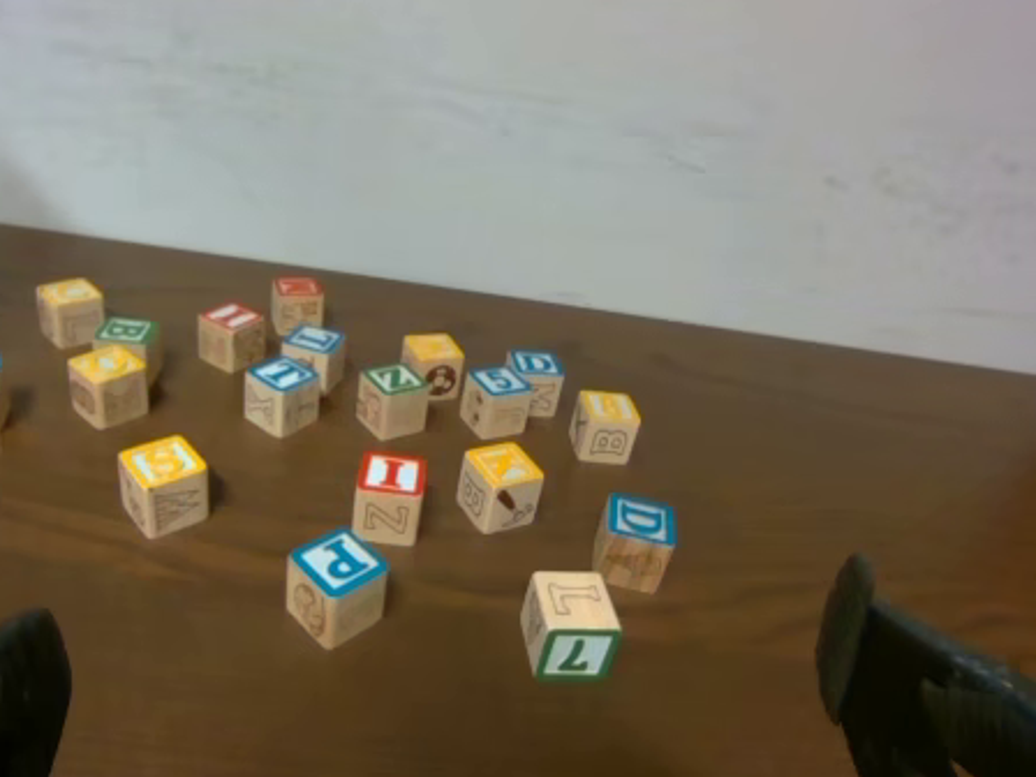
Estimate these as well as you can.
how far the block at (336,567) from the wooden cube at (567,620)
0.091 m

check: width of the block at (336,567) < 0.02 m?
No

